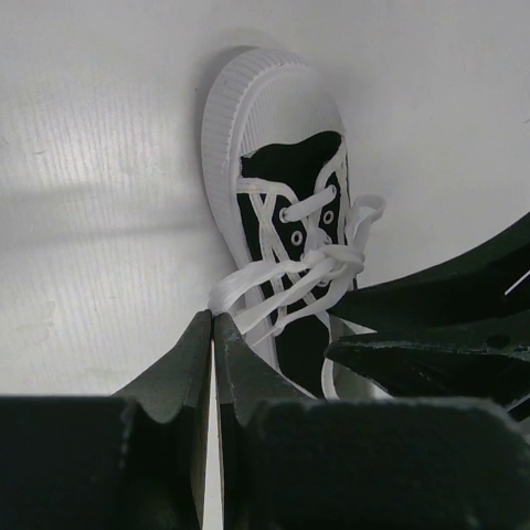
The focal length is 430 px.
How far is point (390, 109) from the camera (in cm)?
32.7
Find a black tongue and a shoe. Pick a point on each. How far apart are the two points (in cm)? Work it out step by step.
Black tongue: pixel (296, 165), depth ≈ 24.7 cm
Shoe: pixel (274, 149), depth ≈ 23.6 cm
Difference across the image ≈ 1.5 cm
Depth difference = 24.7 − 23.6 = 1.1 cm
Distance = √(difference across the image² + depth difference²) = √(1.5² + 1.1²) = 1.9 cm
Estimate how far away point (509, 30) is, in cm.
36.9
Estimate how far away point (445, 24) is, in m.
0.327
